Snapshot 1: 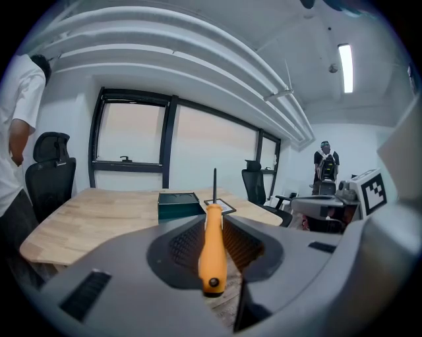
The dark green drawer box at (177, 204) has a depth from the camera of 52 cm.
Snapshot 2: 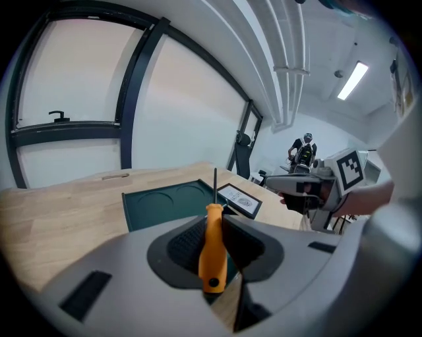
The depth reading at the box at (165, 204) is 21 cm.
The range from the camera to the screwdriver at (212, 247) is 9 cm.
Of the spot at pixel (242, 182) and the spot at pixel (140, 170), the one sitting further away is the spot at pixel (242, 182).
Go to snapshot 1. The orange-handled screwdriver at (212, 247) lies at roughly 10 cm from the camera.
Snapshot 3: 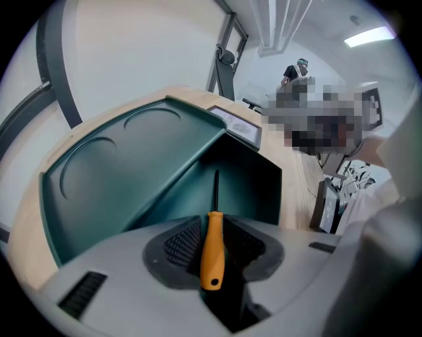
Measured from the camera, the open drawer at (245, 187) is 17 cm away.
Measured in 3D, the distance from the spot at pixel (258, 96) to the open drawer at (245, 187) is 293 cm.
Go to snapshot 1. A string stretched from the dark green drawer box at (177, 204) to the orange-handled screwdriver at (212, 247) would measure 48 cm.
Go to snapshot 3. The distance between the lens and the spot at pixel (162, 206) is 12 cm.
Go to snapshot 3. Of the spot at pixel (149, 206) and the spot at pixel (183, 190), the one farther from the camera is the spot at pixel (183, 190).
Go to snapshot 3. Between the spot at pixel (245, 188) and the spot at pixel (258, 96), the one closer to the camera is the spot at pixel (245, 188).
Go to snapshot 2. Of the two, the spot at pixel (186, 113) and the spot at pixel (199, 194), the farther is the spot at pixel (186, 113).
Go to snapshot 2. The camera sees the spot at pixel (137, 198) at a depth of 19 cm.
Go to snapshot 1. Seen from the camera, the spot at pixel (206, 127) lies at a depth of 133 cm.
